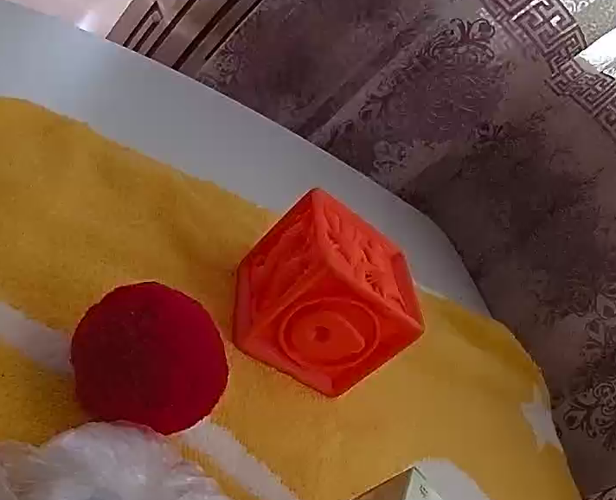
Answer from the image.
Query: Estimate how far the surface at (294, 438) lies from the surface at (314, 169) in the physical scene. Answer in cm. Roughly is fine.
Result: Approximately 25 centimeters
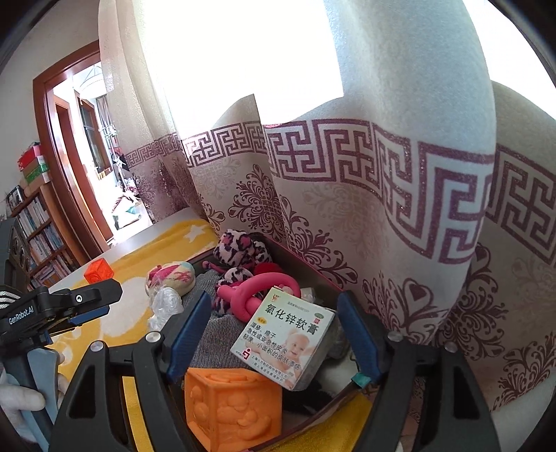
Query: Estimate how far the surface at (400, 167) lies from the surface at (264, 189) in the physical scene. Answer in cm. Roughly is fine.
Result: Approximately 28 centimeters
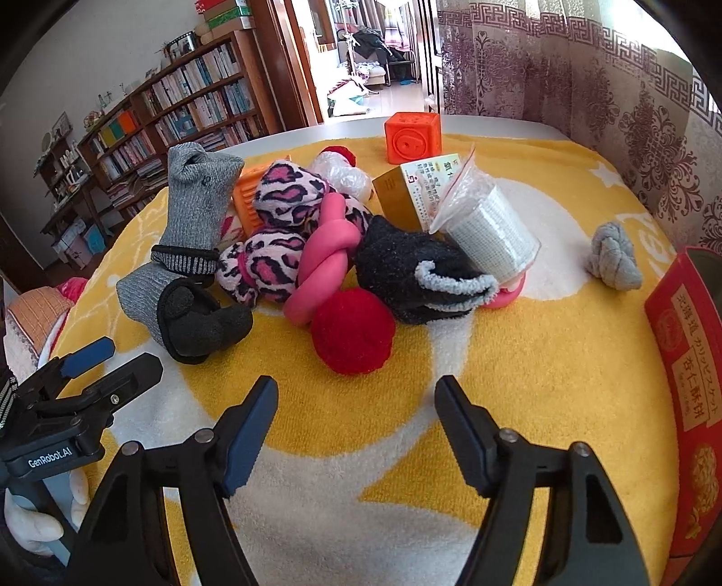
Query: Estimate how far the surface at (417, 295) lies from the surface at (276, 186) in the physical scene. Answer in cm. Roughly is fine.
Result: Approximately 11 centimeters
